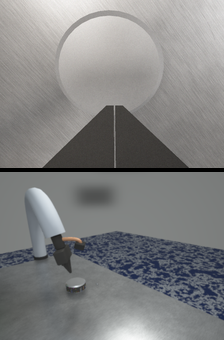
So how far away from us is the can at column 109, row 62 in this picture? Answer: About 15.1 cm
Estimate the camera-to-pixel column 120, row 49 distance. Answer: About 14.8 cm
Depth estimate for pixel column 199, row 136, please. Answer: About 20.7 cm
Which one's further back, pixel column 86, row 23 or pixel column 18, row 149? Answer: Pixel column 18, row 149
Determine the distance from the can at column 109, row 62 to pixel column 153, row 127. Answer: About 9.2 cm
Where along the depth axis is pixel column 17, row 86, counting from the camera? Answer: About 19.3 cm
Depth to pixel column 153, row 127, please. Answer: About 20.4 cm
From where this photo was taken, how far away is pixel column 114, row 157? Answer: About 21.4 cm
